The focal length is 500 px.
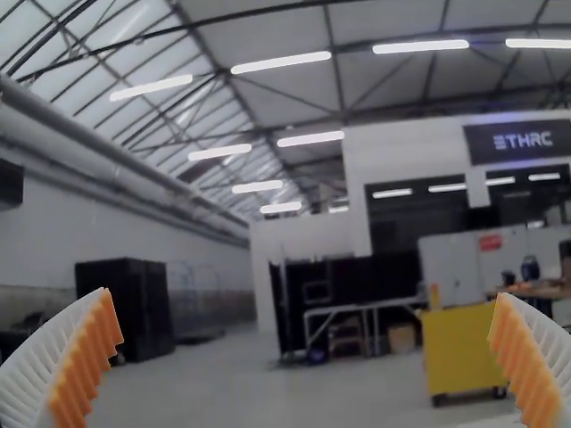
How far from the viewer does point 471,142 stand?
279.38 inches

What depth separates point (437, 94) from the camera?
8025mm

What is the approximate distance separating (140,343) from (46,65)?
432.4 cm

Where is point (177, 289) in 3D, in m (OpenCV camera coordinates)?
(-2.416, 1.236, 8.850)

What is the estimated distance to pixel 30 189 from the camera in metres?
6.030

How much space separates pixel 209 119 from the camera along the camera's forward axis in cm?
823.0

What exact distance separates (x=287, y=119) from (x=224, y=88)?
166.7 centimetres

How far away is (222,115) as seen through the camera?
8200 millimetres

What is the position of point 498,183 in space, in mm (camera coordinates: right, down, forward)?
(2845, -593, 6863)

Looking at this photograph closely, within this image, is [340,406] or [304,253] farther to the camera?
[304,253]

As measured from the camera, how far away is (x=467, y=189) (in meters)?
7.026

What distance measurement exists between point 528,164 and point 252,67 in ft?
14.246

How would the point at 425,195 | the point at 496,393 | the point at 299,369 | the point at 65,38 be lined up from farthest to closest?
1. the point at 425,195
2. the point at 299,369
3. the point at 65,38
4. the point at 496,393

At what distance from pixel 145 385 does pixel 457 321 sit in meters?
3.659

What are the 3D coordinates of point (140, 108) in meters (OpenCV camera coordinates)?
(-2.676, -1.834, 7.296)

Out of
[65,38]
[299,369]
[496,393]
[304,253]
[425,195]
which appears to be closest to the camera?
[496,393]

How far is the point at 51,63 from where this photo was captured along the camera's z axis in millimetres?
5318

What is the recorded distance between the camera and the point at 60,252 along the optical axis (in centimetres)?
653.3

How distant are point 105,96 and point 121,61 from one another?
0.837 m

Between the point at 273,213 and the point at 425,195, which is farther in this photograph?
the point at 273,213

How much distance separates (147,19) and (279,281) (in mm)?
4055

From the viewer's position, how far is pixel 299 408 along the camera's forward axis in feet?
13.366

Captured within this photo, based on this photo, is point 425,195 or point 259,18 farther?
point 425,195
